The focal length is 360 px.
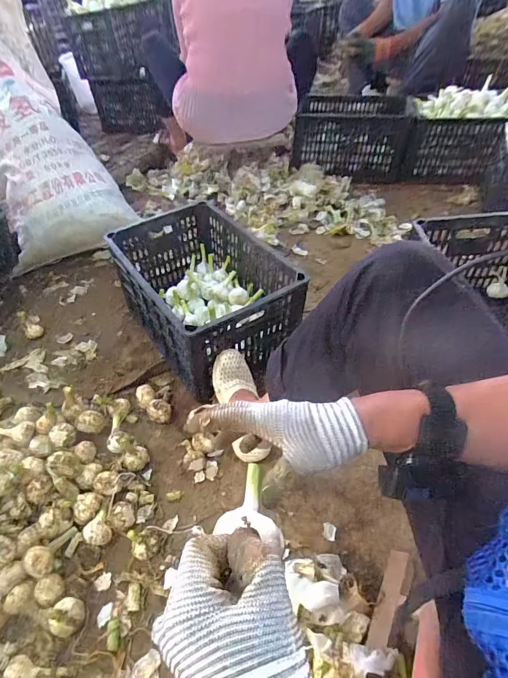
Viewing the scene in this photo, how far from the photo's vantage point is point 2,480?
1.919ft

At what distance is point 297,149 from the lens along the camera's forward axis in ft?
5.044

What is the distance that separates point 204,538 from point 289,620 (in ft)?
0.214

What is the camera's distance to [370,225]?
129.8cm

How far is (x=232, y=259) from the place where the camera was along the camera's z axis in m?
0.992

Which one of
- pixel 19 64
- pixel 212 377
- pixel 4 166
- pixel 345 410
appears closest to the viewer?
pixel 345 410

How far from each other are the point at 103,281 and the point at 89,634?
35.29 inches

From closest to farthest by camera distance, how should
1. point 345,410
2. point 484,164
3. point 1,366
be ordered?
point 345,410
point 1,366
point 484,164

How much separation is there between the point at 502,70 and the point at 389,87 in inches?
16.56

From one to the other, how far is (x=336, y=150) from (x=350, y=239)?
1.434 ft

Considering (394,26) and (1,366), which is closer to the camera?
(1,366)

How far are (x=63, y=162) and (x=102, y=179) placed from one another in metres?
0.113

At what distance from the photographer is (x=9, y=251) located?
106.1cm

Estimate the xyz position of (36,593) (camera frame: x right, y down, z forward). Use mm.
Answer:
(-347, 406, 499)

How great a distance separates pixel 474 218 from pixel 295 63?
6.456 feet

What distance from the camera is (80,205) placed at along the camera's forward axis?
1.066 meters

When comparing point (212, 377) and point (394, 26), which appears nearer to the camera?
point (212, 377)

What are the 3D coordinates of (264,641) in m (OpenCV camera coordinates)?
(0.005, 0.155, 0.165)

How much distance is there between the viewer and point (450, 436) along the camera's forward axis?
313 millimetres

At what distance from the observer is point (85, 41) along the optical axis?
1.601m

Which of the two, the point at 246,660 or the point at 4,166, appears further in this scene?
the point at 4,166

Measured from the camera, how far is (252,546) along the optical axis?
0.202 meters

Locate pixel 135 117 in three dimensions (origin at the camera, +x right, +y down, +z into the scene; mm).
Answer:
(-553, -991, 1741)
